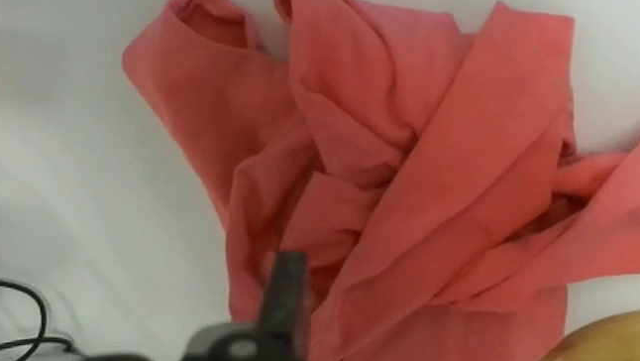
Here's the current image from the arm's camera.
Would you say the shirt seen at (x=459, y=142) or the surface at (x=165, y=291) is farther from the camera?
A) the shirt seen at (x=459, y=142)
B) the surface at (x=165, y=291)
B)
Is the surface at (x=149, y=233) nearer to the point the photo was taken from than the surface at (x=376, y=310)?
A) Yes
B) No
B)
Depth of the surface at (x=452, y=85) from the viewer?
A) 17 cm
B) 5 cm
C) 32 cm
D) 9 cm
C)
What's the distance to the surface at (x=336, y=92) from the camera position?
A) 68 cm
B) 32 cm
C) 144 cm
B)
